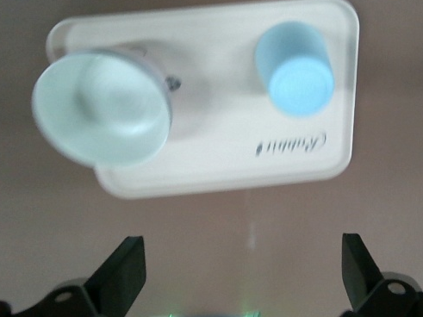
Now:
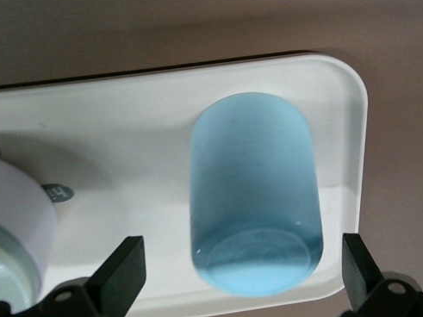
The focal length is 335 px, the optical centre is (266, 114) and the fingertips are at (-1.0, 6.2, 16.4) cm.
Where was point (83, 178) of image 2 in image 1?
[189, 74]
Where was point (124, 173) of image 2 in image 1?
[214, 72]
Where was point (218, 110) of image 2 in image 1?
[273, 30]
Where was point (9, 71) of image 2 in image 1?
[160, 1]
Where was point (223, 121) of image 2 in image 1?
[277, 32]
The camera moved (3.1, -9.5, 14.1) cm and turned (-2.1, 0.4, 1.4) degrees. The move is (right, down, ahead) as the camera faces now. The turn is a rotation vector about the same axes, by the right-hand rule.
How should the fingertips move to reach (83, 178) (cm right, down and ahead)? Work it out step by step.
Match in image 1: (189, 74)
Lens distortion: small
Corrected for the turn = (189, 74) rotated by (2.1, -0.4, -1.4) degrees = (185, 63)
Parallax in y = 63 - 178 = -115 px
Pixels from centre = 63 - 114 = -51 px
Depth = (focal length × move down - pixels from centre × move ahead) / parallax = (335 × (-9.5) - (-51) × 14.1) / (-115) = (-3182.5 - (-719.1)) / (-115) = -2463.4 / (-115) = 21.4 cm
Right of the camera = (x - centre x) × depth / focal length = (83 - 266) × 21.4 / 335 = -11.7 cm
Down from the camera = (y - centre y) × depth / focal length = (178 - 114) × 21.4 / 335 = 4.1 cm
Offset = (right, down, depth) - fingertips = (-11.7, 4.1, 21.4) - (-1.0, 6.2, 16.4) = (-10.7, -2.1, 5.0) cm
Between the fingers? no
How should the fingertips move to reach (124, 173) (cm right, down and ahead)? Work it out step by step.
Match in image 1: (214, 72)
Lens distortion: small
Corrected for the turn = (214, 72) rotated by (2.1, -0.4, -1.4) degrees = (210, 61)
Parallax in y = 61 - 173 = -112 px
Pixels from centre = 61 - 114 = -53 px
Depth = (focal length × move down - pixels from centre × move ahead) / parallax = (335 × (-9.5) - (-53) × 14.1) / (-112) = (-3182.5 - (-747.3)) / (-112) = -2435.2 / (-112) = 21.7 cm
Right of the camera = (x - centre x) × depth / focal length = (124 - 266) × 21.7 / 335 = -9.2 cm
Down from the camera = (y - centre y) × depth / focal length = (173 - 114) × 21.7 / 335 = 3.8 cm
Offset = (right, down, depth) - fingertips = (-9.2, 3.8, 21.7) - (-1.0, 6.2, 16.4) = (-8.2, -2.4, 5.3) cm
Between the fingers? no
